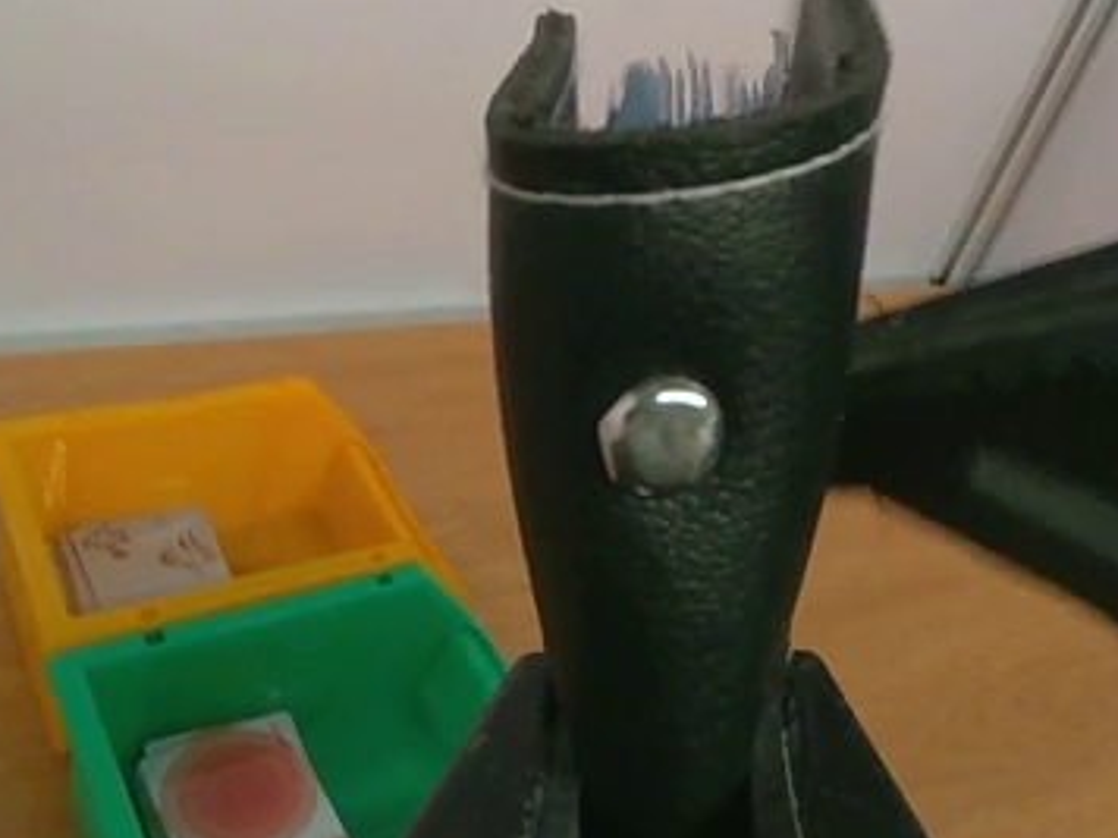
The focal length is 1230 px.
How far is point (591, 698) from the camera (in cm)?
7.2
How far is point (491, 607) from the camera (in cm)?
59.5
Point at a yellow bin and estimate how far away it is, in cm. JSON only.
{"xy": [303, 500], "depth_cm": 59.9}
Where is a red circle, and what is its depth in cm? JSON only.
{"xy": [240, 795], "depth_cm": 43.5}
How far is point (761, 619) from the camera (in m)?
0.07
